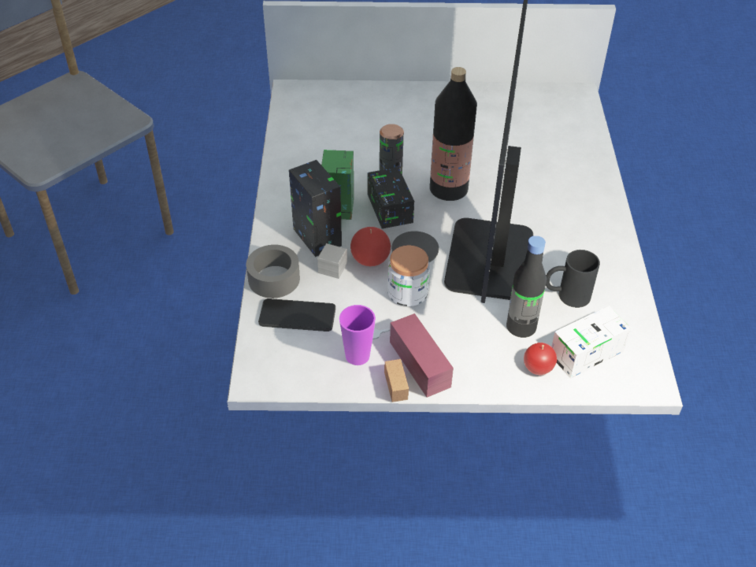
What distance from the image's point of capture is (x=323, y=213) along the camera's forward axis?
188.0cm

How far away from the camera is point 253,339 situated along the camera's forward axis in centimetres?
179.9

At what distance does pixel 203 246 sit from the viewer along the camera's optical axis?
3116 mm

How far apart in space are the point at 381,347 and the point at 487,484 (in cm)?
87.5

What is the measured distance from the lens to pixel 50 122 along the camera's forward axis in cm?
282.4

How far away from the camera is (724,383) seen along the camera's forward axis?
2742mm

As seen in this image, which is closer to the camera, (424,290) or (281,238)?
(424,290)

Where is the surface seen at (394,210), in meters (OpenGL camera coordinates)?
(0.036, 0.155, -1.985)

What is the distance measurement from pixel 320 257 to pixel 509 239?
409 mm

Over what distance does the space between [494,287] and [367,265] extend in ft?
0.862

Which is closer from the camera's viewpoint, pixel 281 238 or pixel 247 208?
pixel 281 238

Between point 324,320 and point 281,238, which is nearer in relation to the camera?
point 324,320

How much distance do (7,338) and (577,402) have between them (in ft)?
6.155

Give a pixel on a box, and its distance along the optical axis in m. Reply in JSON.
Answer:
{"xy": [590, 341], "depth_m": 1.707}

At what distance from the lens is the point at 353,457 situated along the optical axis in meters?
2.554

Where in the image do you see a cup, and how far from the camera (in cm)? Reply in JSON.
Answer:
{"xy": [357, 339], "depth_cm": 168.9}

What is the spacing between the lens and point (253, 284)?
1.866 meters

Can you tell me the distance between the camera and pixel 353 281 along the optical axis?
1.906 metres

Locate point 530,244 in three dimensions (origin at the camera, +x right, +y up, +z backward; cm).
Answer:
(27.1, 6.9, -165.4)
